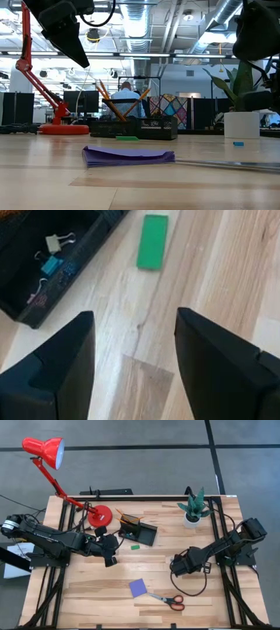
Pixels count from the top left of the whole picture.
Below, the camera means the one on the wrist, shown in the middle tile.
* **grip width for the green eraser at (151, 242):** 20 mm.
* **the green eraser at (151, 242) z distance from camera:** 270 mm.
